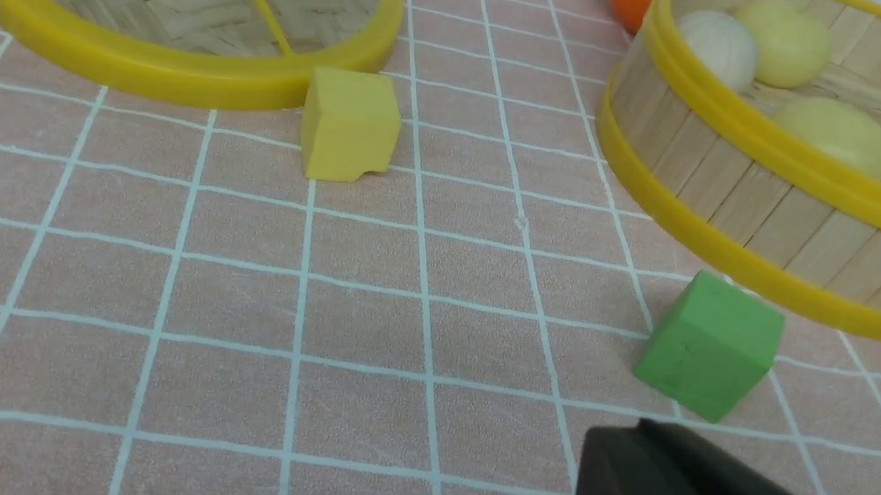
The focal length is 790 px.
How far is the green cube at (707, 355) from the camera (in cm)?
30.4
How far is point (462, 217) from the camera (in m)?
0.366
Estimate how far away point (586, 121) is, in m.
0.445
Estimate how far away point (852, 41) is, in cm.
46.1
